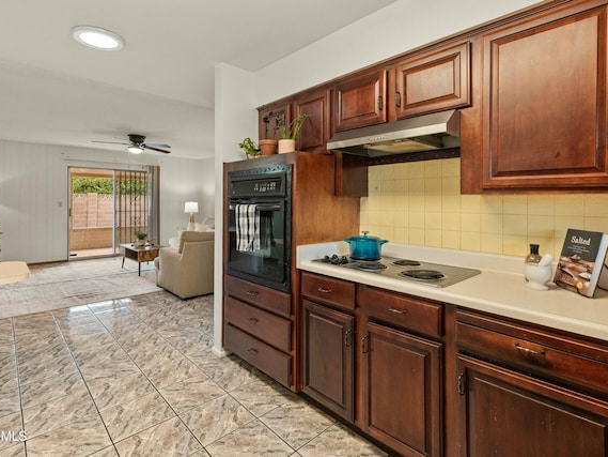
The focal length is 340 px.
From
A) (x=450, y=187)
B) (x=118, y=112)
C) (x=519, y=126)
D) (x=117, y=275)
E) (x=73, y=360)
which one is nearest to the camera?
(x=519, y=126)

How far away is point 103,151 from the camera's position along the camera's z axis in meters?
7.18

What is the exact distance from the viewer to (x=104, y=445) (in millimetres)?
1718

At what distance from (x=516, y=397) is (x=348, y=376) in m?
0.80

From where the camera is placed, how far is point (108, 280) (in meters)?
5.37

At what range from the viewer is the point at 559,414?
1.18 meters

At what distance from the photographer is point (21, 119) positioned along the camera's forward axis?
4594mm

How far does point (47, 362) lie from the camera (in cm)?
259

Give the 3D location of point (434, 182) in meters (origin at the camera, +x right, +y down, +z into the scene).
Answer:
(0.81, -0.29, 2.16)

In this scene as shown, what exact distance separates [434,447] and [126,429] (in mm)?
1601

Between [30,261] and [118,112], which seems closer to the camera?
[118,112]

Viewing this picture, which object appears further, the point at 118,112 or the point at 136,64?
the point at 118,112

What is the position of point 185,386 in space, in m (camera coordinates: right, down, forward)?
(-0.82, 1.09, 2.30)

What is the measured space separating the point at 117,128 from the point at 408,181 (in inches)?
195

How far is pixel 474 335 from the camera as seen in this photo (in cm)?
137

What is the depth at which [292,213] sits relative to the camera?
2106 millimetres

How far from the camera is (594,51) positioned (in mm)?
1359

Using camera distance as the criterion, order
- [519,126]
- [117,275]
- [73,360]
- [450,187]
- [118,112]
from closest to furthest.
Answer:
1. [519,126]
2. [450,187]
3. [73,360]
4. [118,112]
5. [117,275]

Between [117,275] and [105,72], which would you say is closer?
[105,72]

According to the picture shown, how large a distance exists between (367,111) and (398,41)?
15.7 inches

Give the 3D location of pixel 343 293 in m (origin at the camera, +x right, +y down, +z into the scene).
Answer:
(0.21, 0.35, 1.84)

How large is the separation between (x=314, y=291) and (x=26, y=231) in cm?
702

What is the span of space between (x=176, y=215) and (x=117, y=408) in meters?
6.78
